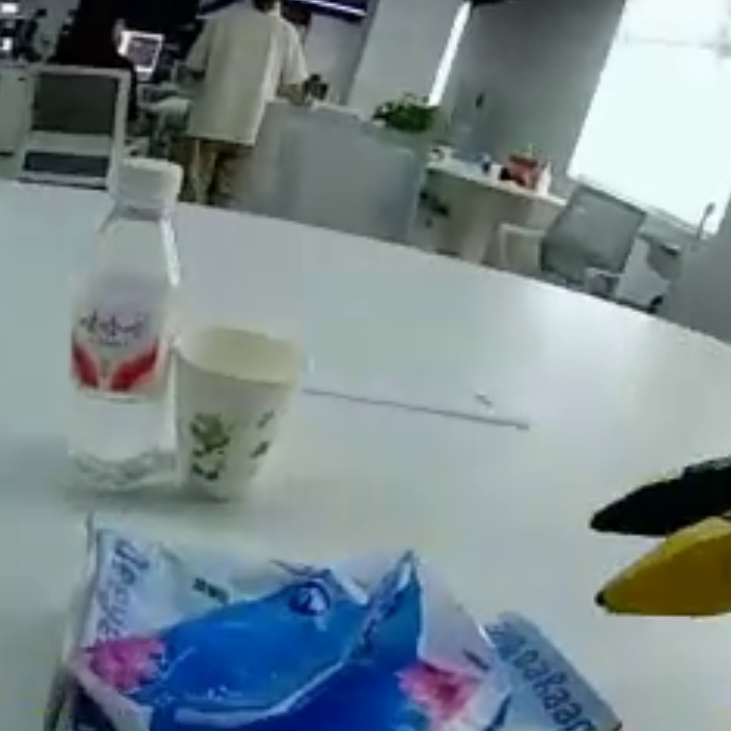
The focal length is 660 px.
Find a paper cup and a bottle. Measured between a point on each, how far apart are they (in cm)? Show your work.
Paper cup: pixel (213, 418), depth ≈ 33.2 cm
Bottle: pixel (122, 318), depth ≈ 28.8 cm
Offset in the image plane ≈ 5.7 cm
Depth offset = 33.2 - 28.8 = 4.4 cm
Distance = sqrt(offset in the image plane^2 + depth offset^2) = sqrt(5.7^2 + 4.4^2) = 7.2 cm
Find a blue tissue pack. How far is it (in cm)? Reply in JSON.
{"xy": [343, 685], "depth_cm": 20.9}
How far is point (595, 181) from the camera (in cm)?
402.8
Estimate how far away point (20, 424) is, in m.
0.364
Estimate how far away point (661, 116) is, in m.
3.396
